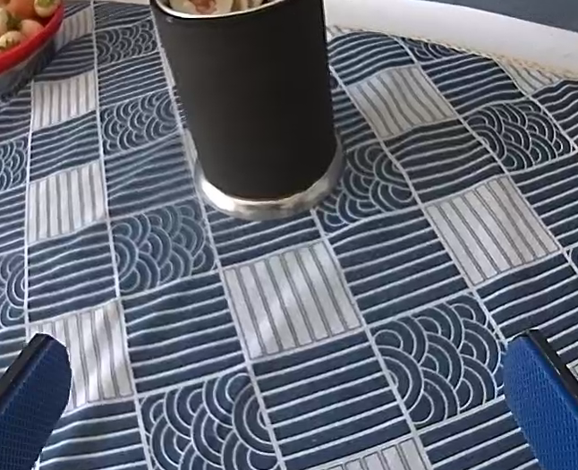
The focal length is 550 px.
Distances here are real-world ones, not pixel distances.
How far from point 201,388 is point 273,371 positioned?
45 millimetres

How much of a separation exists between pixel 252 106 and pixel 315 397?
0.176m

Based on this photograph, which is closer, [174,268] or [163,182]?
[174,268]

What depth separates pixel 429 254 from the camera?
36.1 cm

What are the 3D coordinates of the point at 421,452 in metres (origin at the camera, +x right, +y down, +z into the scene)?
(0.073, 0.121, 0.282)

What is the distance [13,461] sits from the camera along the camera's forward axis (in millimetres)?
87

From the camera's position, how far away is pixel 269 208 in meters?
0.393

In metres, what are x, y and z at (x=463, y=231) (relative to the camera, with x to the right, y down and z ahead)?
(0.120, -0.001, 0.367)

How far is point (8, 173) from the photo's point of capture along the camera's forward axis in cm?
46.5

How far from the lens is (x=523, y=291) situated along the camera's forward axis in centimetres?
33.1

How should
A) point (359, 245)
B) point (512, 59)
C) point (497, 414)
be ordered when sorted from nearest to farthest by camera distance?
point (497, 414)
point (359, 245)
point (512, 59)

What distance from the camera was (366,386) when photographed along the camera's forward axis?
0.311 meters

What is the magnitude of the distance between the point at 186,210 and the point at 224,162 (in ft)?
0.198

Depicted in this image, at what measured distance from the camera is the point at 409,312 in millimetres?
337

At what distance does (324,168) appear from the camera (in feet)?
1.304

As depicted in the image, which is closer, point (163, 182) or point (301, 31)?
point (301, 31)

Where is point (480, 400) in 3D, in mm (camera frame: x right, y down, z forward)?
(110, 97, 295)

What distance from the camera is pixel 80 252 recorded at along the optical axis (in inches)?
15.61

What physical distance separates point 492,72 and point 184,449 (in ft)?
1.320

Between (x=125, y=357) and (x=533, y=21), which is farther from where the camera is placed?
(x=533, y=21)

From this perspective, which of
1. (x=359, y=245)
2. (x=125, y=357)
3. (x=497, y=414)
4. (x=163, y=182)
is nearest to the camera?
(x=497, y=414)

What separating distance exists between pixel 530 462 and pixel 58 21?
587 millimetres

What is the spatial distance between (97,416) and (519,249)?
0.964 ft
